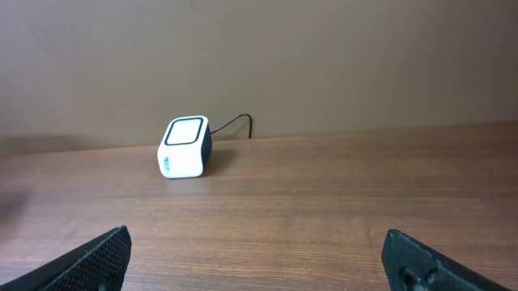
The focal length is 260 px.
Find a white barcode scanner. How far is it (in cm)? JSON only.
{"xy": [186, 145], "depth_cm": 50.3}
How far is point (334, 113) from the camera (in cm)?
59.6
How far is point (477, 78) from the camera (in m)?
0.522
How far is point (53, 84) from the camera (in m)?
0.670
